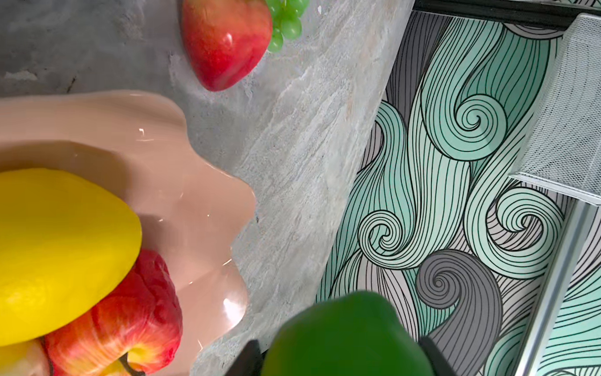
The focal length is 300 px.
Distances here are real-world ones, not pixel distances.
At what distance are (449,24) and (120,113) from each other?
0.71m

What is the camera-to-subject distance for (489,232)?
0.57m

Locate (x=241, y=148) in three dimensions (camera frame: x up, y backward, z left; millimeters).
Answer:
(36, -303, 56)

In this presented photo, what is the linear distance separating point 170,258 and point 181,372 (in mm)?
88

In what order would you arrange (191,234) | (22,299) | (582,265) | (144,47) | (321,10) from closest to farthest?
(22,299) < (144,47) < (191,234) < (321,10) < (582,265)

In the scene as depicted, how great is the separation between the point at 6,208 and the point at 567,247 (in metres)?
0.70

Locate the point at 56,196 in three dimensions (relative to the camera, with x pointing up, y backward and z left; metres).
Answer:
(-0.003, -0.132, 0.096)

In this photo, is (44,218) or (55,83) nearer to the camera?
(44,218)

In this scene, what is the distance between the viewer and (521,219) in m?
0.55

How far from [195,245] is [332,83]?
0.28 m

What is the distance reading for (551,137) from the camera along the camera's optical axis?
46.7 centimetres

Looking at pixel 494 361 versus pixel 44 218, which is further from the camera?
pixel 494 361

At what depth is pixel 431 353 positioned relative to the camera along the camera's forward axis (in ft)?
0.27

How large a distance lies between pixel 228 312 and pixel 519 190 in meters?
0.58

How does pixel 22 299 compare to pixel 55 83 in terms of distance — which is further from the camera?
pixel 55 83

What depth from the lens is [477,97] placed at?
59.5 cm

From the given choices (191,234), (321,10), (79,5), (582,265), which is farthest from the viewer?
(582,265)

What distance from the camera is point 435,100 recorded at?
0.63 meters

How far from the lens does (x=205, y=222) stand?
0.762 ft

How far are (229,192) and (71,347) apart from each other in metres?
0.11

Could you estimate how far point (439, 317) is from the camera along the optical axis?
60.7cm

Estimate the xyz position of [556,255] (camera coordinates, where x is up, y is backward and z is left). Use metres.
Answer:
(-0.117, -0.507, -0.474)

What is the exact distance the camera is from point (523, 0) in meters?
0.55
